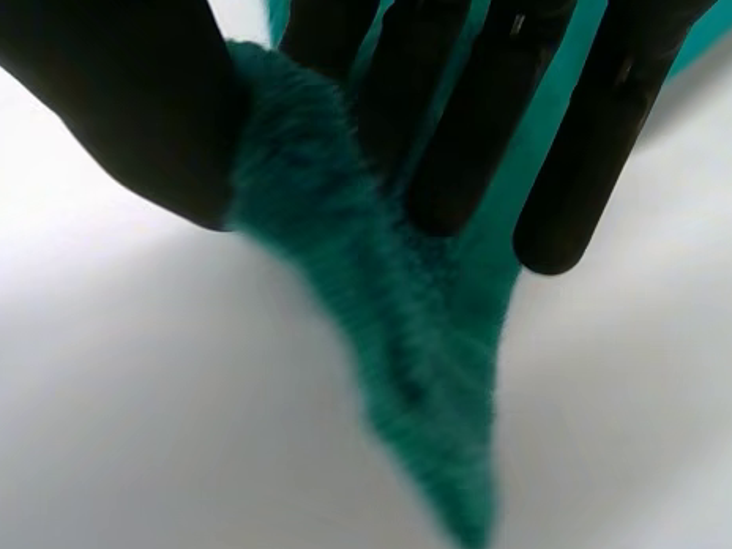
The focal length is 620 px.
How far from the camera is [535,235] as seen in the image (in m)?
0.126

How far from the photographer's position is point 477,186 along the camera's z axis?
13.0 cm

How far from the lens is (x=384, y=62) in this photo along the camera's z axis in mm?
128

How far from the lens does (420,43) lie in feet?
0.417

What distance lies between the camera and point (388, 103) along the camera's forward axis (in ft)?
0.419

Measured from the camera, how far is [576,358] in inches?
8.85

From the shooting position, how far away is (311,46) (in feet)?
0.419

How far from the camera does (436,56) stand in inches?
5.07

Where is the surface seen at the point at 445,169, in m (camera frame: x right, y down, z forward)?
(0.016, -0.022, 0.128)

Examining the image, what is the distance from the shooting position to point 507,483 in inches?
8.52
